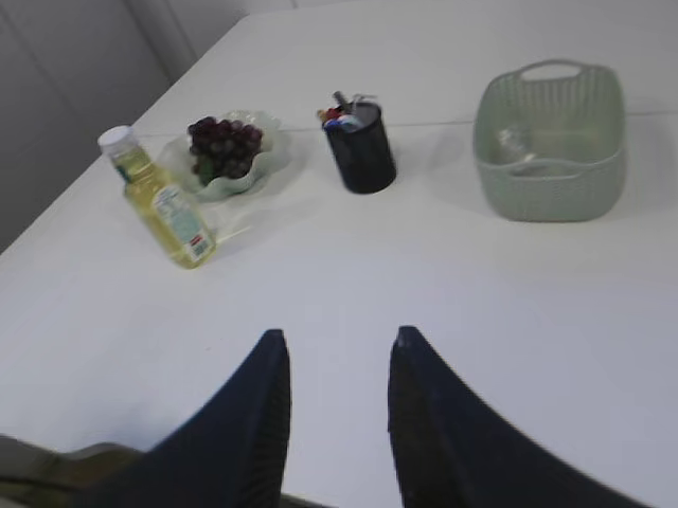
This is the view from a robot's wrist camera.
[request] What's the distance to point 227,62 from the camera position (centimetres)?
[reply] 124.4
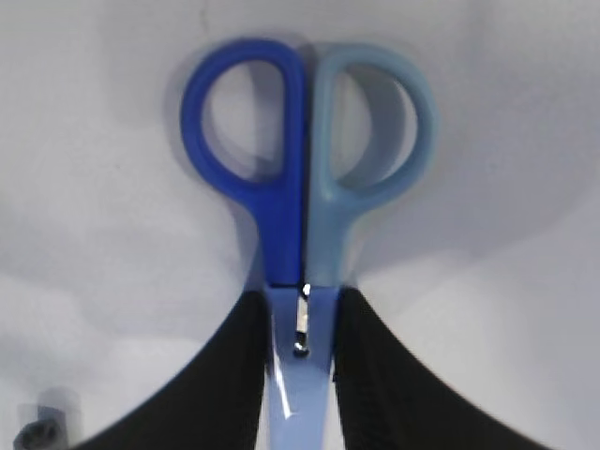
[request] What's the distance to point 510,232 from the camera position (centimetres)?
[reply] 11.1
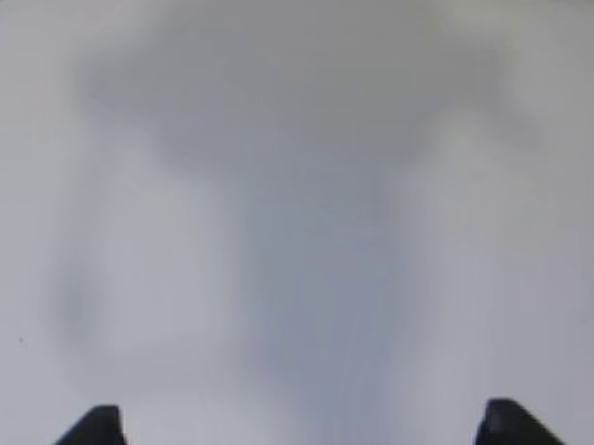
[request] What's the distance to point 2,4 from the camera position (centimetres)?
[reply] 32.8
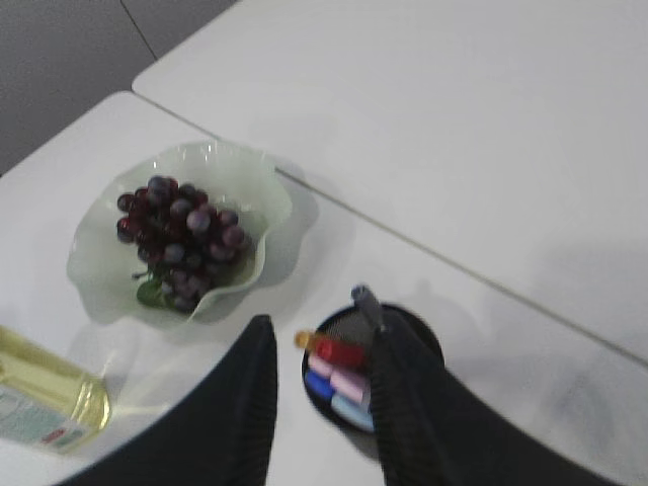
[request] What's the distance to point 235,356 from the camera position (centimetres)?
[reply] 9.5
